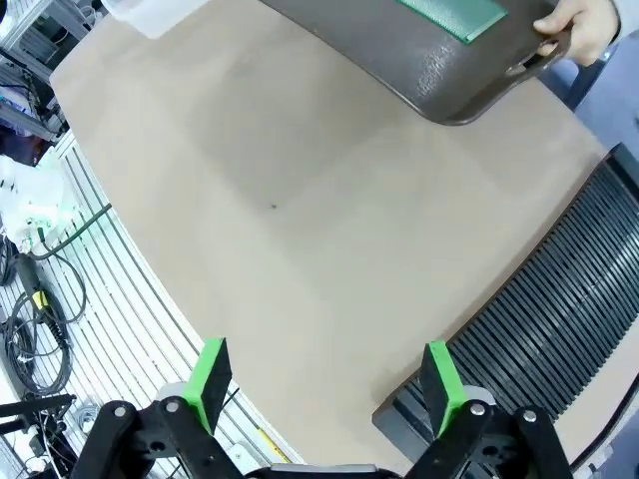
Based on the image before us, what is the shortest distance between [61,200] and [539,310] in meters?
0.895

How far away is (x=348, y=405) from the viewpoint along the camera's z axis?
0.400 meters

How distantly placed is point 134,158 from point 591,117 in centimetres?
175.0

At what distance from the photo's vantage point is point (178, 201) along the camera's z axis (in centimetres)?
47.0

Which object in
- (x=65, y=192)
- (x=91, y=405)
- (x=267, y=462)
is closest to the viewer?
(x=267, y=462)

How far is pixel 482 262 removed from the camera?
0.397 meters

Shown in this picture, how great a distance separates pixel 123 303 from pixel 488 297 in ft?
2.042

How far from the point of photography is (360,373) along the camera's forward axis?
403mm

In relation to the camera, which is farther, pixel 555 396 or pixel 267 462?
pixel 267 462

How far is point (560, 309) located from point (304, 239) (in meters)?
0.326

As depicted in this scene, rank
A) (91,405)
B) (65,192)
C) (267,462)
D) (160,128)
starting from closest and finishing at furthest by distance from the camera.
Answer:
(160,128) → (267,462) → (91,405) → (65,192)

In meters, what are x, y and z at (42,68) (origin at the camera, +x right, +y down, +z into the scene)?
(-1.289, -0.835, 1.150)

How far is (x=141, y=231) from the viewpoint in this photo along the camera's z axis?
18.64 inches

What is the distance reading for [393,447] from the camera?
38.4cm

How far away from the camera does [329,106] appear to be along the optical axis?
454mm

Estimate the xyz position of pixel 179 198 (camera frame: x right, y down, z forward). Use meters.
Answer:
(-0.195, -0.069, 0.470)

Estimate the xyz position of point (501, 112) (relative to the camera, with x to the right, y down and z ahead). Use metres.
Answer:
(0.247, -0.183, 0.418)

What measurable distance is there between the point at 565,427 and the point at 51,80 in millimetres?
1116

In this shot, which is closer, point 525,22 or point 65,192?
point 525,22

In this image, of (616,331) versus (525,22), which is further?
(616,331)

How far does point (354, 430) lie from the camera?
15.55 inches

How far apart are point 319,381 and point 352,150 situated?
11.37 inches

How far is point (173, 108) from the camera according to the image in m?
0.493
